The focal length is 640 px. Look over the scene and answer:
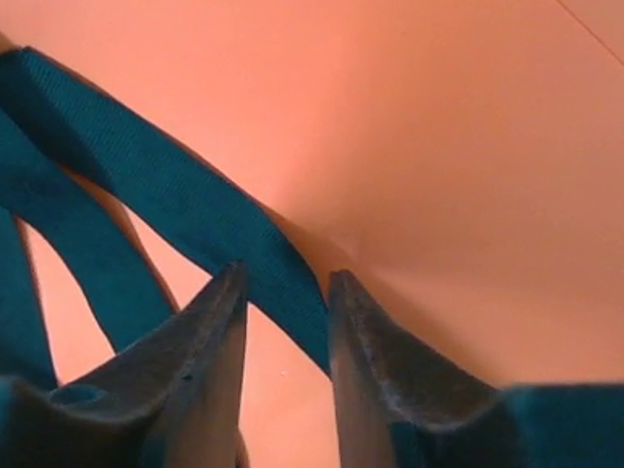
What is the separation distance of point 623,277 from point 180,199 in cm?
10.2

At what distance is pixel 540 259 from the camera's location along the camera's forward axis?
144 mm

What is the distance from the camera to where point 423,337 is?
16.1 cm

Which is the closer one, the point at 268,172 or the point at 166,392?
the point at 166,392

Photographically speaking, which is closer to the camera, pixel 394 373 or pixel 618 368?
pixel 394 373

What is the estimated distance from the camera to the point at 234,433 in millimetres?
122

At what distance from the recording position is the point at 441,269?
0.151 m

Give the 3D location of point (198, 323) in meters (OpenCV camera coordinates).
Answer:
(-0.019, 0.015, 0.105)

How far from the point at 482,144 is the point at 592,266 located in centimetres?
3.7

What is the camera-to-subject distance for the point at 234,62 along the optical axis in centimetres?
12.9

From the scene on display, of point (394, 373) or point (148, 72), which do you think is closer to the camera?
point (394, 373)

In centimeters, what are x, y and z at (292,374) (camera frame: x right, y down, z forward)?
(-0.5, 3.8, 17.5)

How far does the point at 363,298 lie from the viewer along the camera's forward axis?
121 mm

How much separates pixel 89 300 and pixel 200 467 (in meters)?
0.108

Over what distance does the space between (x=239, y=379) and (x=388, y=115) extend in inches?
2.44

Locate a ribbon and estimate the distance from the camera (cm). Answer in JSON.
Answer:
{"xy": [146, 175], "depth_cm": 15.1}

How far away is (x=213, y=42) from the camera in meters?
0.127

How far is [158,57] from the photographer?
0.433 ft
